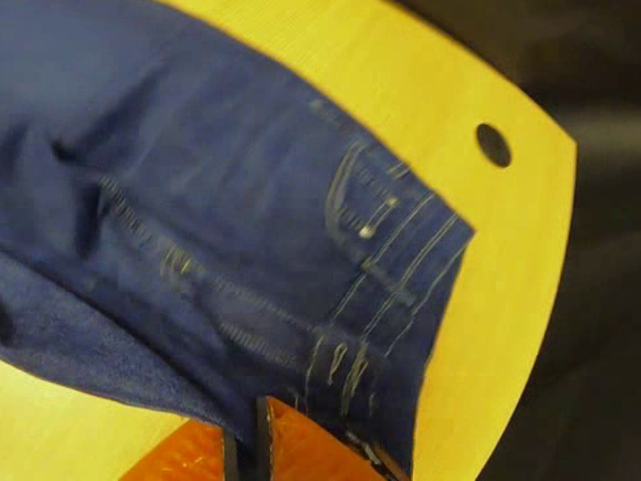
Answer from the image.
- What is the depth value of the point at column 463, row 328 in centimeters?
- 33.3 centimeters.
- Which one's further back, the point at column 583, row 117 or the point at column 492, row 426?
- The point at column 583, row 117 is the farther one.
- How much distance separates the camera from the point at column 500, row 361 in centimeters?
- Its depth is about 34.7 centimeters.
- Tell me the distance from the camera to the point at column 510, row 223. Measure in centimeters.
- It's 38.3 centimeters away.
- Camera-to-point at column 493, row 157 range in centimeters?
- 39.4 centimeters or so.
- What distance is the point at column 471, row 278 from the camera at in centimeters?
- Roughly 34.6 centimeters.
